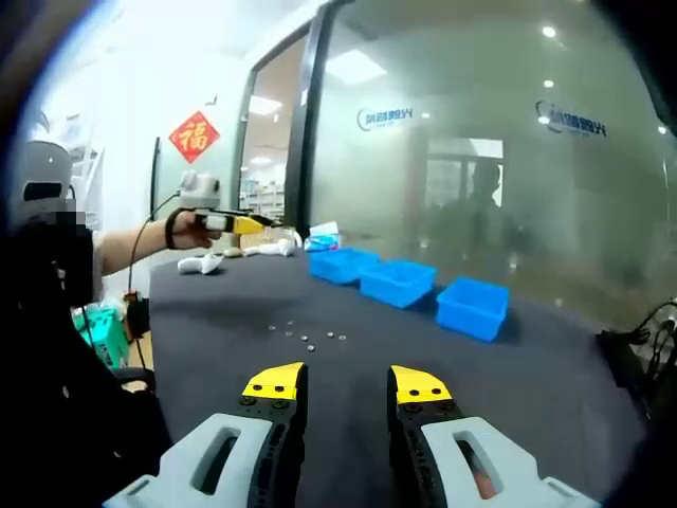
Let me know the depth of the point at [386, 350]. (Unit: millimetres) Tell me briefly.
Measured from the camera, the point at [386, 350] is 284 millimetres away.
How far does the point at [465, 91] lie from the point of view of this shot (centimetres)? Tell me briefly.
The camera is separated from the point at [465, 91] by 46.6 centimetres.
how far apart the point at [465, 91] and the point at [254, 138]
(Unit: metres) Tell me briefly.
Measured in 3D, the distance from the point at [465, 91] to the point at [254, 138] is 1.560 metres.
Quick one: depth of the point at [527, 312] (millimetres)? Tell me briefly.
The z-distance from the camera to the point at [527, 312] is 388 millimetres.
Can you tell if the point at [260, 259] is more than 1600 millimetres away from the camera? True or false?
False.
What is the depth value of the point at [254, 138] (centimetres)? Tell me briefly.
The point at [254, 138] is at a depth of 146.7 centimetres.
